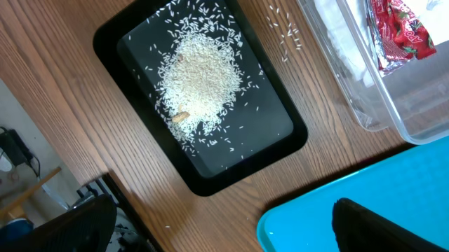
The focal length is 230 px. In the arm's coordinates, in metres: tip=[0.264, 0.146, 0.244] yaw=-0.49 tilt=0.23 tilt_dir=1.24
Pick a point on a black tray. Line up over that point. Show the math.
Black tray: pixel (271, 136)
Spot straight below the gripper: (231, 111)
Gap right in the picture ≈ 0.061 m
Gap up in the picture ≈ -0.038 m
Picture right, in the arm's axes = (cos(yaw), sin(yaw)) = (cos(-0.49), sin(-0.49)) = (0.882, -0.471)
Picture up, in the arm's axes = (-sin(yaw), cos(yaw)) = (0.471, 0.882)
Move = gap right * picture right + gap up * picture up = 0.061 * (0.882, -0.471) + (-0.038) * (0.471, 0.882) = (0.036, -0.062) m
New position = tip + move = (0.264, 0.146) + (0.036, -0.062) = (0.300, 0.084) m
Length of the move = sqrt(0.036^2 + (-0.062)^2) = 0.072 m
Lined up already (within 0.02 m)? 0.072 >= 0.02, so no
